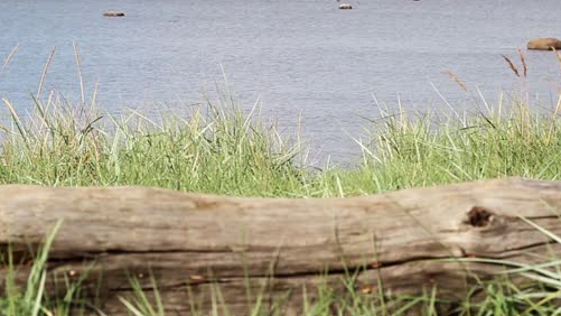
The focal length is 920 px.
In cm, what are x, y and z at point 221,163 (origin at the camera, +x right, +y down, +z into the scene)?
(-39, 3, 603)

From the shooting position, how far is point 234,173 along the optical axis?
5.82 meters

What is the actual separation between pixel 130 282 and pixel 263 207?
496 millimetres

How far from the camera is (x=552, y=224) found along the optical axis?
3181 millimetres

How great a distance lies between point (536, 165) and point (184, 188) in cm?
213

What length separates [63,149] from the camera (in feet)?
20.0

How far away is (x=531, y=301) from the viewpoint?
3.04 meters

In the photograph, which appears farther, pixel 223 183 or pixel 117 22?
pixel 117 22

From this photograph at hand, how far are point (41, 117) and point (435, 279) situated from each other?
12.5 feet

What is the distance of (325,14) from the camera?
72206 mm

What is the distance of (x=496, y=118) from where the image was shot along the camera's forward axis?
22.4ft

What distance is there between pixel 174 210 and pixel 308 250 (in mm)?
450

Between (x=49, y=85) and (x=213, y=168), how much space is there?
51.2 feet

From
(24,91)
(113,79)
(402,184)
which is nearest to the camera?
(402,184)

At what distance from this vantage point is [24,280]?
284 cm

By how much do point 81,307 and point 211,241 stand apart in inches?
17.9

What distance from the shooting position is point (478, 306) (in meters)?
3.05

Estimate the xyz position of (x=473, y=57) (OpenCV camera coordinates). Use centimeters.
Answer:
(691, -360, 3329)

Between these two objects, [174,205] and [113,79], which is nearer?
[174,205]

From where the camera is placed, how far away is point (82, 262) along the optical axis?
9.35ft

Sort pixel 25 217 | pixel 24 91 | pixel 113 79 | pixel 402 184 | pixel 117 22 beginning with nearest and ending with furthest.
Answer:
pixel 25 217, pixel 402 184, pixel 24 91, pixel 113 79, pixel 117 22

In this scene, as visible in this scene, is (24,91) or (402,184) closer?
(402,184)

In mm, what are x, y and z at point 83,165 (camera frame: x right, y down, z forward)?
(-1276, 47, 5924)
